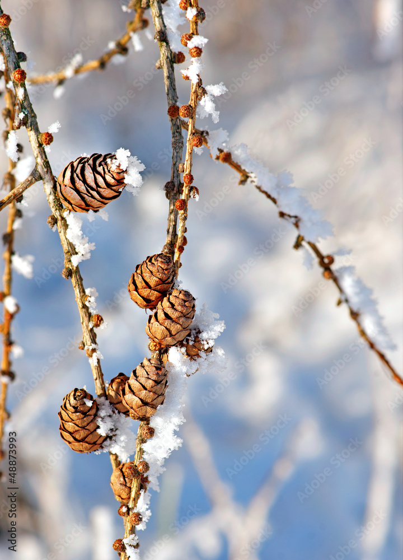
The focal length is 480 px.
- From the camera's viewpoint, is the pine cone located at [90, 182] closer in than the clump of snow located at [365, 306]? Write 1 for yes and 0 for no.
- 1
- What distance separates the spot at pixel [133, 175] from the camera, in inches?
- Around 6.2 in.
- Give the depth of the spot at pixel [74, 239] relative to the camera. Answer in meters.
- About 0.171 m.
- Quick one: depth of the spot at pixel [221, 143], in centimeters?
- 18.3 cm, roughly.
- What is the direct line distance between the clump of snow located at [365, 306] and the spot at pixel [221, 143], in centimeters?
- Approximately 9.1 cm.
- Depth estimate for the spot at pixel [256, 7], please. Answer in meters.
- 0.291 m from the camera.
